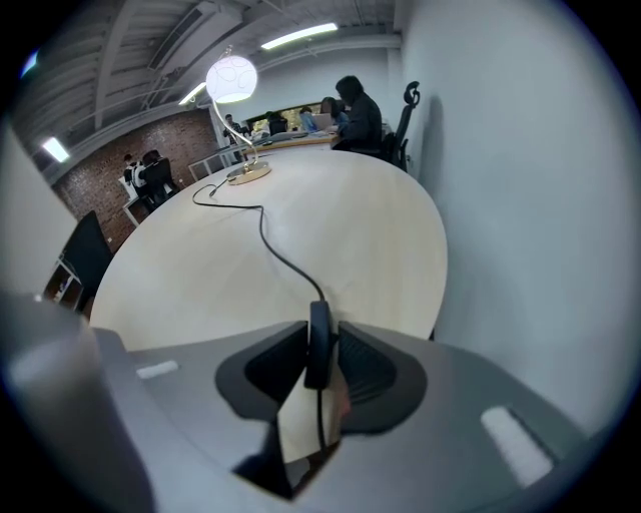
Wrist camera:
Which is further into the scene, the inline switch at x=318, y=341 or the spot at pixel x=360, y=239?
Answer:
the spot at pixel x=360, y=239
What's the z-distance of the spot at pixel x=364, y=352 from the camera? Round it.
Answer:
0.08 metres
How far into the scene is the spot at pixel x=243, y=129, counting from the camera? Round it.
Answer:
3.30 metres
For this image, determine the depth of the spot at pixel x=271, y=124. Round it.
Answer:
1.80 metres
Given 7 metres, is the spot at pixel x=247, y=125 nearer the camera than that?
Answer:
yes
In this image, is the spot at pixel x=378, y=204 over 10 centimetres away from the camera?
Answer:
yes
